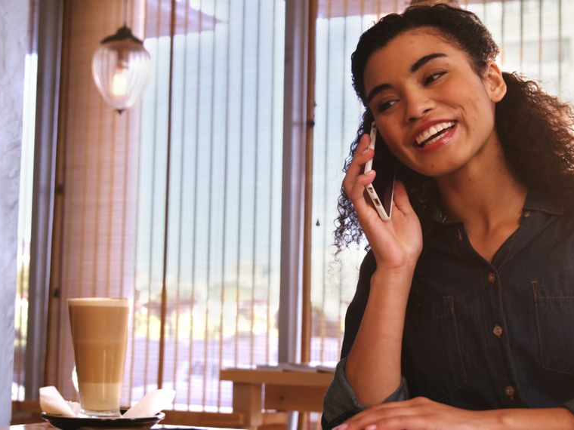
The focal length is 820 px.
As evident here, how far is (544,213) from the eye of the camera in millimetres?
1438

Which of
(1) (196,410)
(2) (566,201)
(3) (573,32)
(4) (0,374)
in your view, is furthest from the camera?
(1) (196,410)

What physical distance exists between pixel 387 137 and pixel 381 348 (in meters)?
0.38

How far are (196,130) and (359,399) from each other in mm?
3925

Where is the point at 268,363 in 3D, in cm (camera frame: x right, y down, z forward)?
(-11, 86, 474)

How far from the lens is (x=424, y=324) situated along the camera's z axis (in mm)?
1475

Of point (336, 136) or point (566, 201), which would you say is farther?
point (336, 136)

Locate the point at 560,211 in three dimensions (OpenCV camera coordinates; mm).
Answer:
(480, -6, 1428)

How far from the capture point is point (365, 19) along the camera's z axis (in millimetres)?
4719

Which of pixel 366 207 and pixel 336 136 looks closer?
pixel 366 207

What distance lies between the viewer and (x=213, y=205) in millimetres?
5104

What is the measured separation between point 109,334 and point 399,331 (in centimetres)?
50

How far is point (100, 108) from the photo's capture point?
221 inches

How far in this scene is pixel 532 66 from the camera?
429cm

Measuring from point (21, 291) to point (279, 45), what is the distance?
2.49 m

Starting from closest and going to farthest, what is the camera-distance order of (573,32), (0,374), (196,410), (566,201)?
(566,201) < (0,374) < (573,32) < (196,410)

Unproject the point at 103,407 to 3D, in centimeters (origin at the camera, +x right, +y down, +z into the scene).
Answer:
(-27, 28, 121)

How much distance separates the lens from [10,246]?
126 inches

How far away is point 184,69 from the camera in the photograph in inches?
208

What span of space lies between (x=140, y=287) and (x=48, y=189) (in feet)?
3.35

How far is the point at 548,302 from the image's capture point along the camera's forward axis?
4.47 feet

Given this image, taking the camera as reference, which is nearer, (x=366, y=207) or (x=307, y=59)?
(x=366, y=207)

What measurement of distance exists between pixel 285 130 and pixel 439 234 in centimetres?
341
